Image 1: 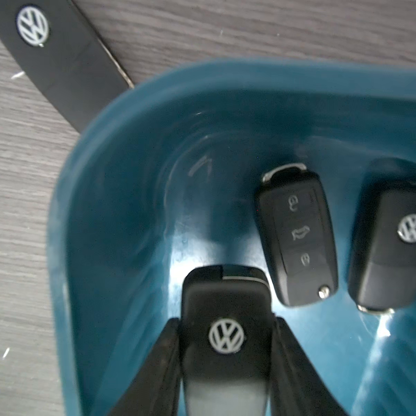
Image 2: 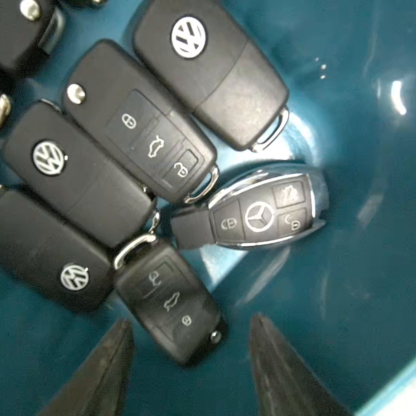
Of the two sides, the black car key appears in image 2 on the left.
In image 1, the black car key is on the right.
